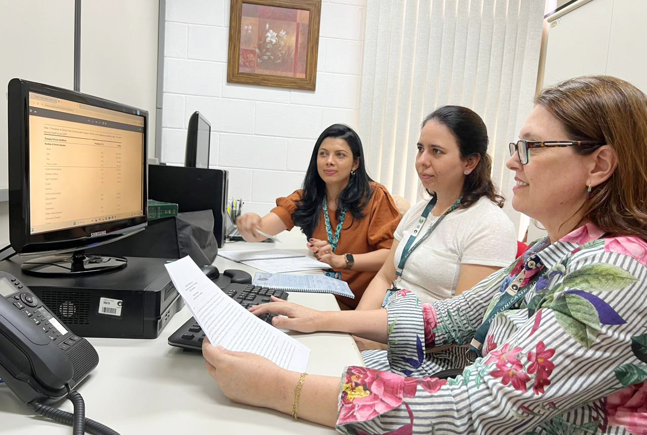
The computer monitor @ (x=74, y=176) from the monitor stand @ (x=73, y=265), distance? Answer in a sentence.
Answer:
In the real scene, the computer monitor @ (x=74, y=176) and the monitor stand @ (x=73, y=265) are separated by 0.19 metres, point to point.
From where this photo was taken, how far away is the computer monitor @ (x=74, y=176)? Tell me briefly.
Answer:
The depth of the computer monitor @ (x=74, y=176) is 1.32 metres.
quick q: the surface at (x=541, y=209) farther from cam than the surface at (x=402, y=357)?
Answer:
no
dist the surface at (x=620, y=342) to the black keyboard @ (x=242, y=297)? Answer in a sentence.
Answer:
The black keyboard @ (x=242, y=297) lies at a distance from the surface at (x=620, y=342) of about 0.80 metres.
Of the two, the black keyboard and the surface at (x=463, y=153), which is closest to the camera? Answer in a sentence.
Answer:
Checking the black keyboard against the surface at (x=463, y=153), the one with less depth is the black keyboard.
